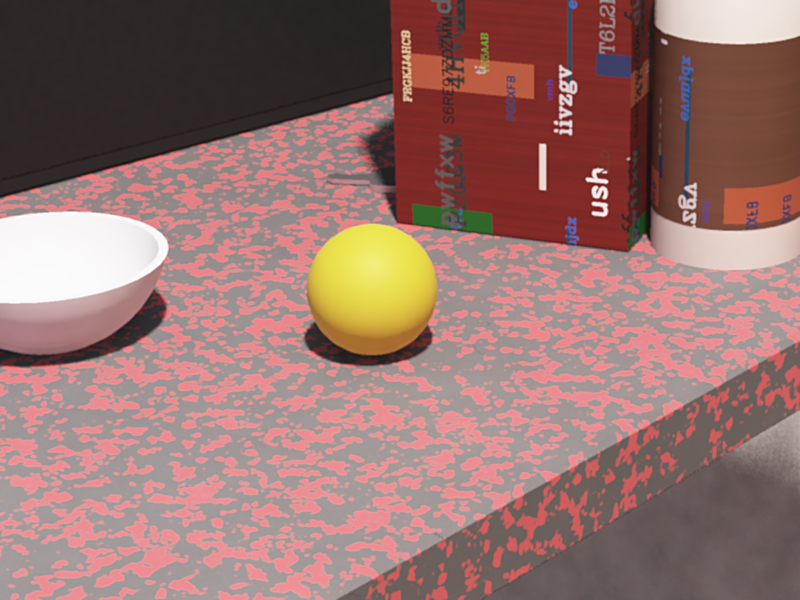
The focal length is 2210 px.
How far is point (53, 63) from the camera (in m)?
0.87
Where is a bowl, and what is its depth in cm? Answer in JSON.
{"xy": [71, 268], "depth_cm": 77.4}
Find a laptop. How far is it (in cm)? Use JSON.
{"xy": [172, 76], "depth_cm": 90.7}
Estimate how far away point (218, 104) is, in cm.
92.8
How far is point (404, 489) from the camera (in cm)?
63.7
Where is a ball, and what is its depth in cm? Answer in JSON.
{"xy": [372, 289], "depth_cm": 70.0}
